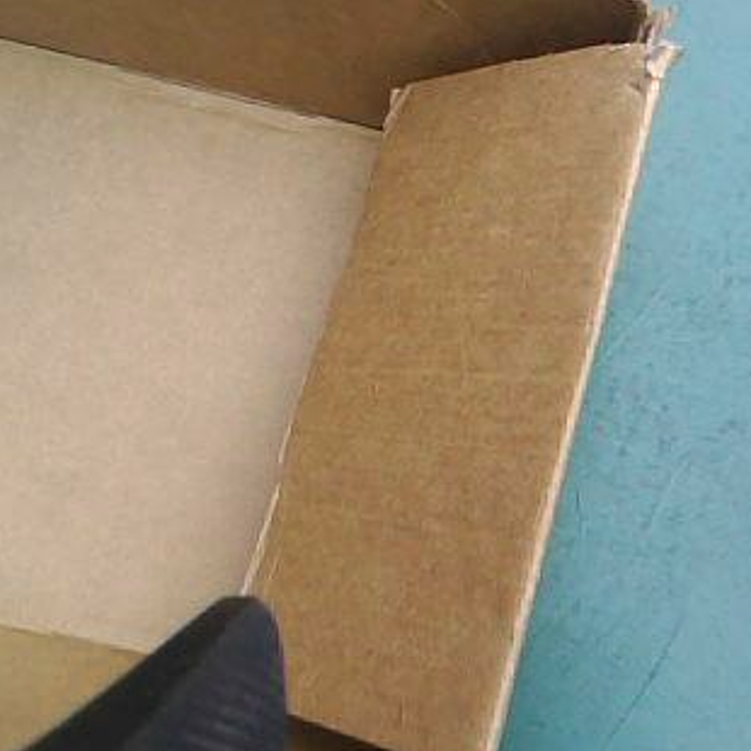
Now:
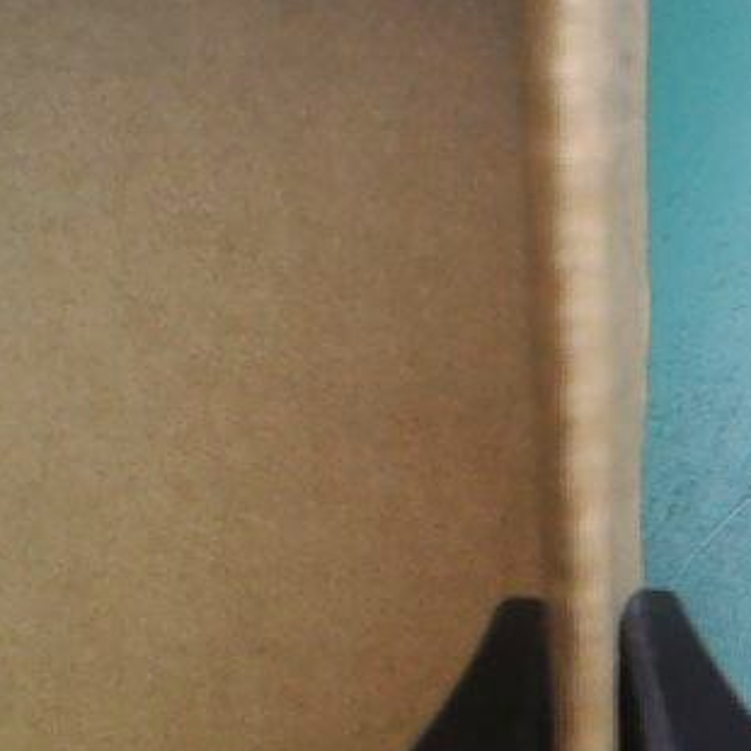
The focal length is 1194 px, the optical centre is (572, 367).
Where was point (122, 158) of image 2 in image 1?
out of view
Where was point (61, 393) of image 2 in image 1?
out of view
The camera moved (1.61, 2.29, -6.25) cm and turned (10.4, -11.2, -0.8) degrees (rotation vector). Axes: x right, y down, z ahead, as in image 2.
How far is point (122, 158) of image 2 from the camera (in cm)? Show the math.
Match in image 1: out of view, so can't triangulate
Depth: about 16.7 cm
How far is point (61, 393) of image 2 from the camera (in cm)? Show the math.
Match in image 1: out of view, so can't triangulate
Depth: about 17.5 cm
